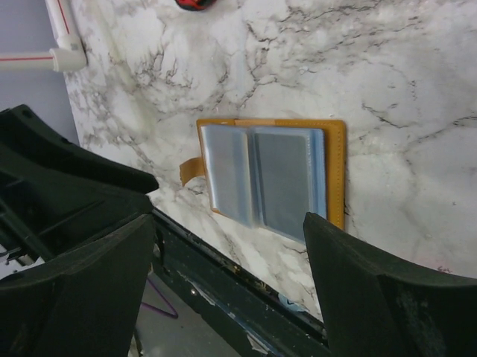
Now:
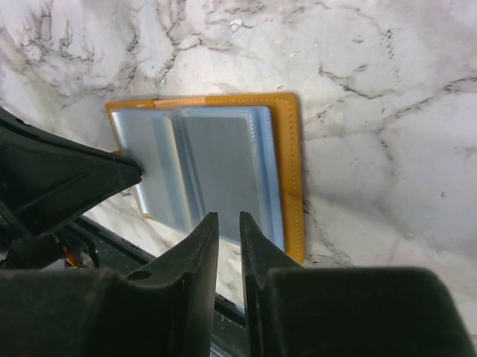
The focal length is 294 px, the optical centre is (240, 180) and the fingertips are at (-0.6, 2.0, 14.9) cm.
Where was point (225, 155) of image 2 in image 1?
[286, 165]
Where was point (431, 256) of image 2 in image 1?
[445, 254]
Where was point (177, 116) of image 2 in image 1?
[252, 132]
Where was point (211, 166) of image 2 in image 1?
[273, 172]
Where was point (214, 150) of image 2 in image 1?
[277, 160]
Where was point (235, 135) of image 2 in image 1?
[295, 150]
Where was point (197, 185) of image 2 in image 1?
[261, 187]
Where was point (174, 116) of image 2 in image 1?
[249, 132]
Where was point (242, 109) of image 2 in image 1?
[302, 130]
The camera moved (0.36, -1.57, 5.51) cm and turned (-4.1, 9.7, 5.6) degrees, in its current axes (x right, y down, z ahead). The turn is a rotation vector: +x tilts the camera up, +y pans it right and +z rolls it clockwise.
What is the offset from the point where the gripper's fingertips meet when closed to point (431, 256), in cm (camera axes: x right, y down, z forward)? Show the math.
Same point in image 1: (445, 254)
Lens distortion: small
Without the rotation = (445, 254) rotated by (4.1, -9.7, -5.6) degrees = (381, 210)
Disparity in x = 381 - 431 = -50 px
Pixels from centre = 381 - 240 = 141 px
Depth = (focal length × move right - pixels from centre × move ahead) / disparity = (294 × 0.36 - 141 × 5.51) / (-50) = (105.84 - 776.91) / (-50) = -671.07 / (-50) = 13.4 cm
Right of the camera = (x - centre x) × depth / focal length = (431 - 240) × 13.4 / 294 = 8.7 cm
Down from the camera = (y - centre y) × depth / focal length = (256 - 180) × 13.4 / 294 = 3.5 cm
Offset = (right, down, depth) - fingertips = (8.7, 3.5, 13.4) - (-0.6, 2.0, 14.9) = (9.3, 1.5, -1.5) cm
Between the fingers? no
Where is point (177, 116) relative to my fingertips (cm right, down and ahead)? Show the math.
Same point in image 1: (252, 132)
Lens distortion: small
Without the rotation = (252, 132) rotated by (4.1, -9.7, -5.6) degrees = (196, 111)
Disparity in x = 196 - 177 = 19 px
Pixels from centre = 196 - 240 = -44 px
Depth = (focal length × move right - pixels from centre × move ahead) / disparity = (294 × 0.36 - (-44) × 5.51) / 19 = (105.84 - (-242.44)) / 19 = 348.28 / 19 = 18.3 cm
Right of the camera = (x - centre x) × depth / focal length = (177 - 240) × 18.3 / 294 = -3.9 cm
Down from the camera = (y - centre y) × depth / focal length = (116 - 180) × 18.3 / 294 = -4.0 cm
Offset = (right, down, depth) - fingertips = (-3.9, -4.0, 18.3) - (-0.6, 2.0, 14.9) = (-3.3, -6.0, 3.4) cm
Between the fingers? no
